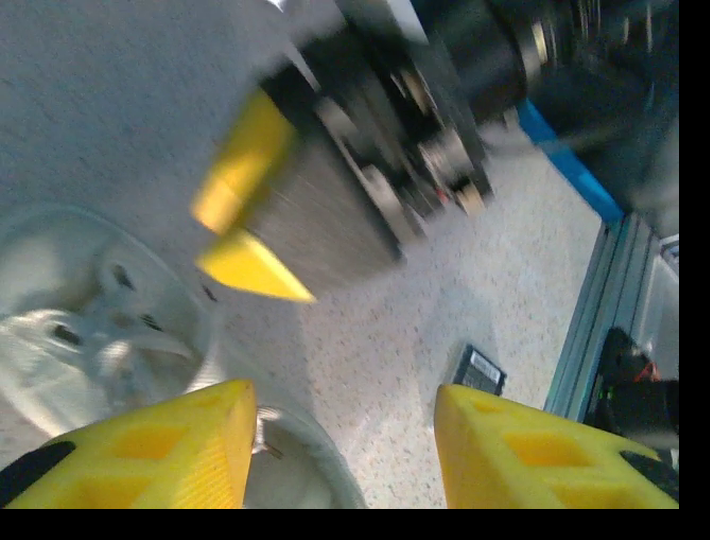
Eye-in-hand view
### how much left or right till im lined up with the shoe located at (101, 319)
4.6 inches left.

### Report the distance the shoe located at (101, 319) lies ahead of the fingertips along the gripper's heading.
Still 3.6 inches.

